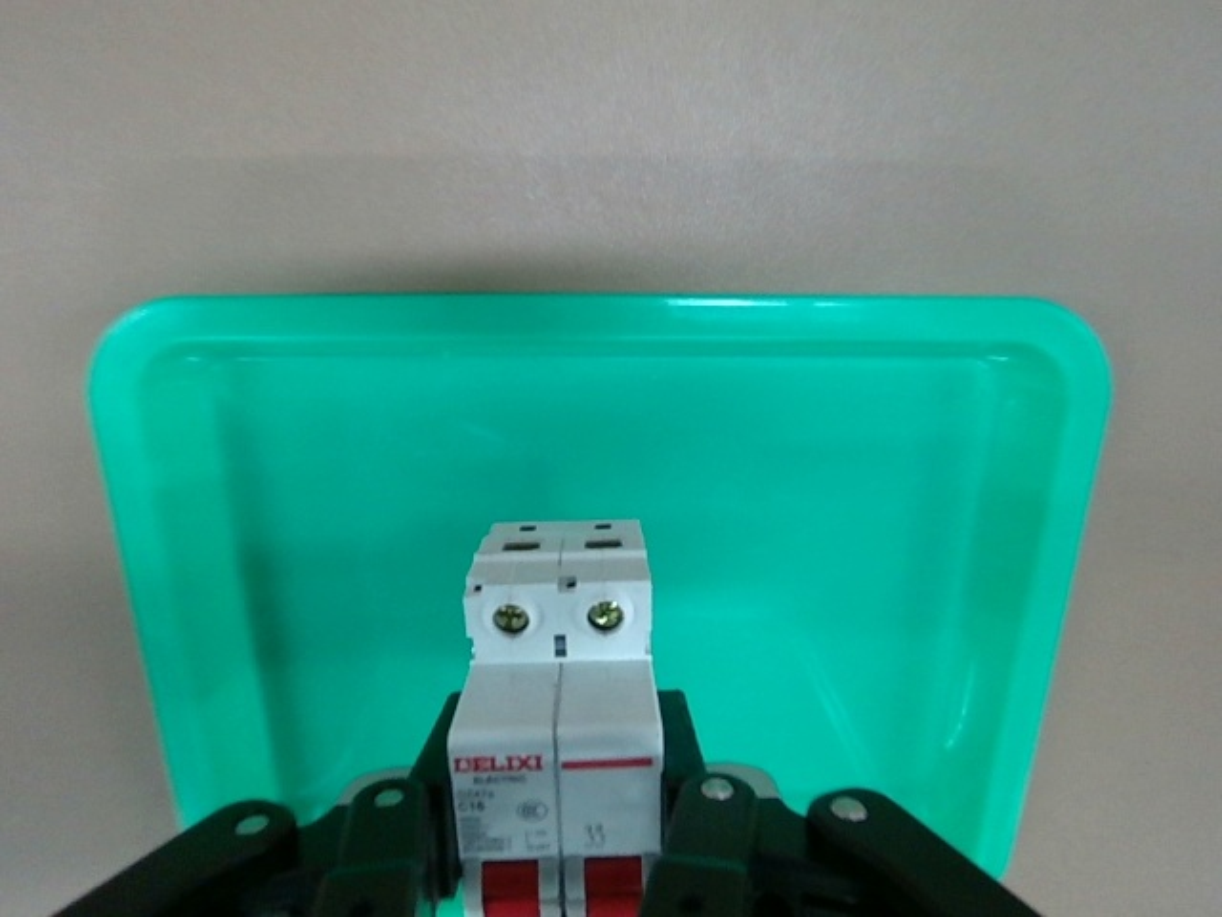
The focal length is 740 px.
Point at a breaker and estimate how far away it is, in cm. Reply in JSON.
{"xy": [554, 744], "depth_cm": 12.4}
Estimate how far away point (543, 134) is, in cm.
23.2
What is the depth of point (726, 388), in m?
0.258
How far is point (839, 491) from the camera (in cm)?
27.0
